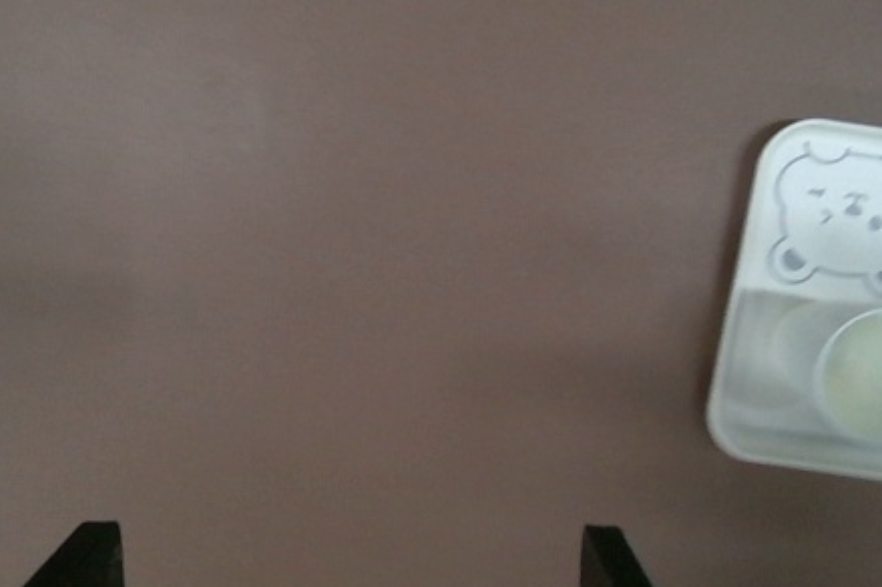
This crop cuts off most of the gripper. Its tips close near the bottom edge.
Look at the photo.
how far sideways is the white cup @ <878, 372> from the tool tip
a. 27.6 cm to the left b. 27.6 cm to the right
b
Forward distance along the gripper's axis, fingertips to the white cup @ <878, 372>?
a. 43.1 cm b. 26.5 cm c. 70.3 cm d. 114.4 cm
b
